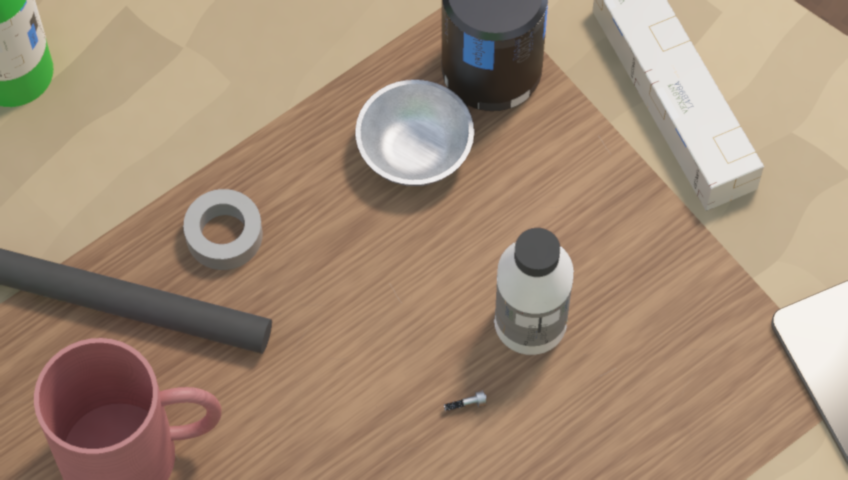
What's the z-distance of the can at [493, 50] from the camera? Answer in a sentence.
The can at [493, 50] lies at roughly 1.6 m from the camera.
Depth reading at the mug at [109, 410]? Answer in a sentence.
Relative to the camera, the mug at [109, 410] sits at a depth of 1.6 m.
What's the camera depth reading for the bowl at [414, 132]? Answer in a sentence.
Measured from the camera, the bowl at [414, 132] is 1.7 m away.
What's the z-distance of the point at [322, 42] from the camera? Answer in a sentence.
In camera coordinates, the point at [322, 42] has a depth of 1.7 m.
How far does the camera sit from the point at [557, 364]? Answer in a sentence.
As far as I can tell, the point at [557, 364] is 1.6 m from the camera.
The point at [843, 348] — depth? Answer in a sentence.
Measured from the camera, the point at [843, 348] is 1.6 m away.
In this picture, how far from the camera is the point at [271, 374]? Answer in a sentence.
From where the picture was taken, the point at [271, 374] is about 1.6 m away.
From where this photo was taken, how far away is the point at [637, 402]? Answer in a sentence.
The point at [637, 402] is at a depth of 1.6 m.
